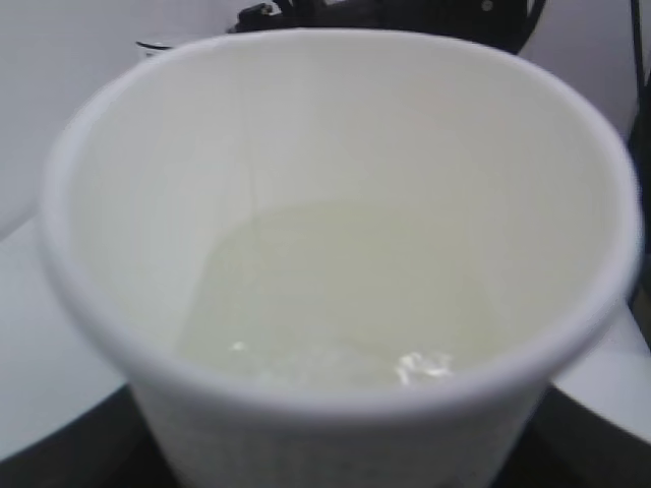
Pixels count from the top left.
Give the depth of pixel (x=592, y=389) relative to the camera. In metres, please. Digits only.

0.330

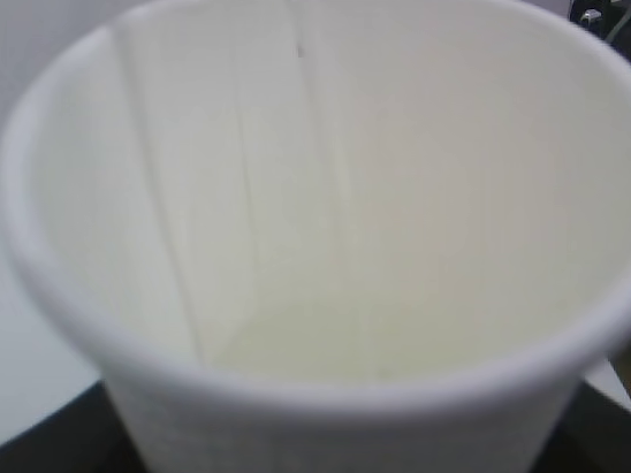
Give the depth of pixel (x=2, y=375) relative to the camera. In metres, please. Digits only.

0.369

